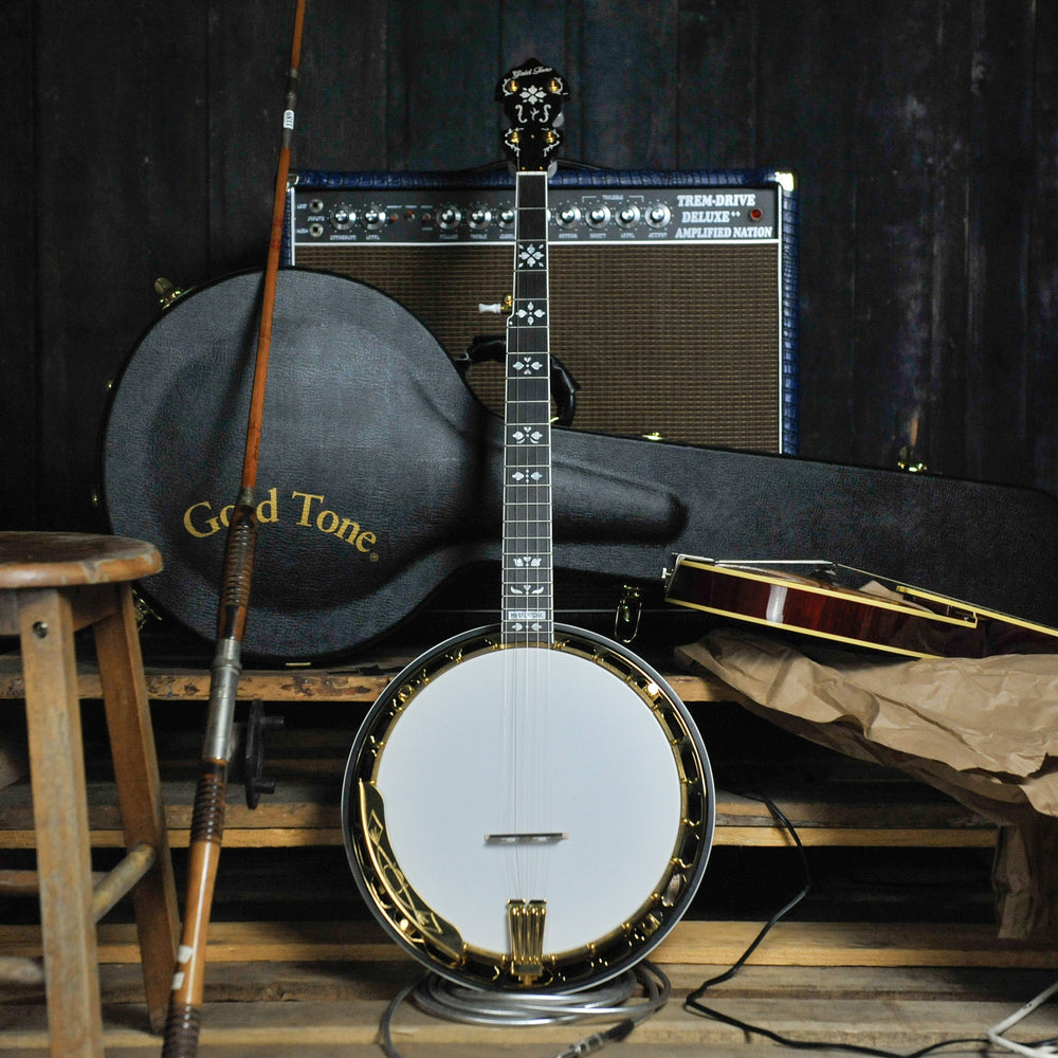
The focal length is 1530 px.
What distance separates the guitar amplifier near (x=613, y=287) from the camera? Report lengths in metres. Approx. 1.927 metres.
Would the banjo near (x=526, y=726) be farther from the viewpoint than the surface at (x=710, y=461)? No.
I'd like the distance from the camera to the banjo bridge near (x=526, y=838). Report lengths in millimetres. Approx. 1486 millimetres.
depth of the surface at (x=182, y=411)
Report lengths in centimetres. Approx. 162.2 centimetres.
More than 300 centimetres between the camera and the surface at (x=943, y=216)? No.
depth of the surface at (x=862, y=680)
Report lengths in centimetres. Approx. 156.0 centimetres.
